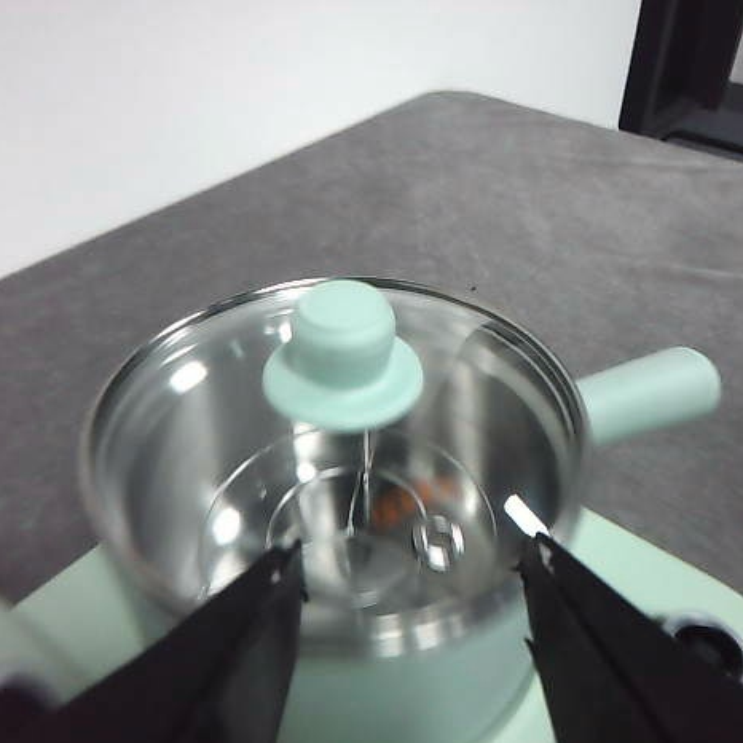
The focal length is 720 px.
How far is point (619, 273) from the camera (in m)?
0.584
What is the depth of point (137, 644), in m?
0.263
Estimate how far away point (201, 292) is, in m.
0.546
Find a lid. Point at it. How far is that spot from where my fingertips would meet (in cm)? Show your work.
Where the fingertips would meet: at (419, 557), depth ≈ 12.3 cm
Lid: at (230, 447), depth ≈ 27.6 cm
Ahead = object depth − fingertip depth = 27.6 − 12.3 = 15.3 cm
Right of the fingertips ≈ -7.1 cm
Down from the fingertips ≈ -0.5 cm
Total distance = √(ahead² + right² + down²) = √(15.3² + (-7.1)² + (-0.5)²) = 16.9 cm
